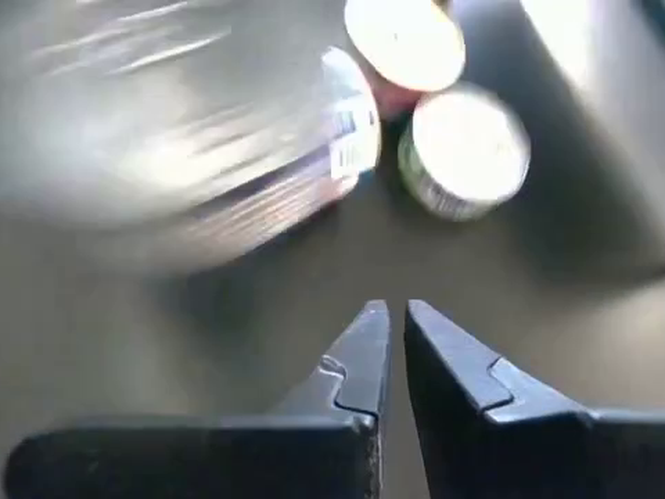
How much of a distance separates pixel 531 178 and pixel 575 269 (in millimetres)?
78

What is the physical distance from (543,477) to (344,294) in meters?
0.232

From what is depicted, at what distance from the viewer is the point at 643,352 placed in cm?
30.5

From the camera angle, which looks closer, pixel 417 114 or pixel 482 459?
pixel 482 459

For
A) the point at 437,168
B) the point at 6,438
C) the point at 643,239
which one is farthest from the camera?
the point at 643,239

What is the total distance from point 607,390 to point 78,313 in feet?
1.065

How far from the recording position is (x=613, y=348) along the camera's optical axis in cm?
30.1

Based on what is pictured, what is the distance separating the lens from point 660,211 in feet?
1.191

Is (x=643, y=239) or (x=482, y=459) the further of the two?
(x=643, y=239)

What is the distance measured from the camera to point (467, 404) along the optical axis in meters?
0.062

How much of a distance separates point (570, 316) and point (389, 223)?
0.471ft

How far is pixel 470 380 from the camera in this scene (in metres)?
0.066

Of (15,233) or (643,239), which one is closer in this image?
(15,233)

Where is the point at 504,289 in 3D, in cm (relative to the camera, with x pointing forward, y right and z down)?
(30.0, 11.8, 2.7)

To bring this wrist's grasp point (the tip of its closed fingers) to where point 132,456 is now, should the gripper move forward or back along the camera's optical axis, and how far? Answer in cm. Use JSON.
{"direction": "back", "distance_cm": 7.3}

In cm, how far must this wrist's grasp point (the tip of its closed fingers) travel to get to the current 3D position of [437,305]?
18.4

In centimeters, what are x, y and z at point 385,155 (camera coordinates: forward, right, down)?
(31.8, 3.8, -6.6)

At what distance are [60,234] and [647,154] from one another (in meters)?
0.460

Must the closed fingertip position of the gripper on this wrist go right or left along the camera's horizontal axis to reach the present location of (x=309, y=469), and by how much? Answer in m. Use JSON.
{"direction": "left", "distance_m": 0.020}

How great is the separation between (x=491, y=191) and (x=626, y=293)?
14.3 cm

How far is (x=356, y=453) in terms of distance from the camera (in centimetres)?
3.5

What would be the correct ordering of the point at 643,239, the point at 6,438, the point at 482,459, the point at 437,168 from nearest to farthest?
the point at 482,459, the point at 6,438, the point at 437,168, the point at 643,239

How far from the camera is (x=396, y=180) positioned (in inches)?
12.31

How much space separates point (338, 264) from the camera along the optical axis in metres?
0.280

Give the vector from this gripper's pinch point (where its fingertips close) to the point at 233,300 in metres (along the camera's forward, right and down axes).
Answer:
(0.150, -0.074, 0.010)

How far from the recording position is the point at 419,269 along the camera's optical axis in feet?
0.954

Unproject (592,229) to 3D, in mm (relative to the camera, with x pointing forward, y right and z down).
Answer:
(338, 204, -16)
